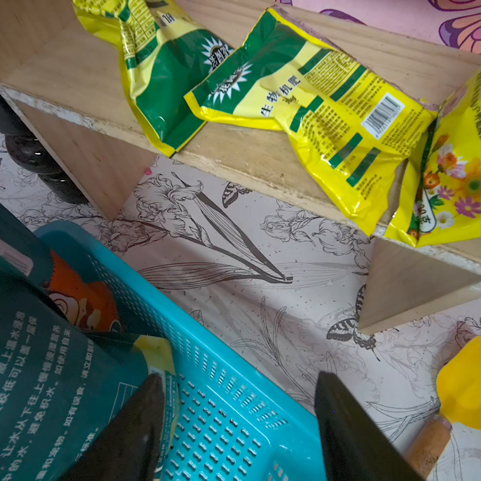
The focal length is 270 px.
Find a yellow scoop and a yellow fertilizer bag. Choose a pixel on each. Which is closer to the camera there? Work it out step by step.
Yellow scoop: at (480, 388), depth ≈ 31.2 cm
Yellow fertilizer bag: at (287, 84), depth ≈ 17.8 cm
Compare the depths: 17.8 < 31.2
Closer to the camera: yellow fertilizer bag
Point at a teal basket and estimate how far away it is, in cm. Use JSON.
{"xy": [245, 435], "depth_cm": 29.7}
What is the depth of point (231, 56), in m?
0.203
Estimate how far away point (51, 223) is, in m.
0.285
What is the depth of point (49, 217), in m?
0.407
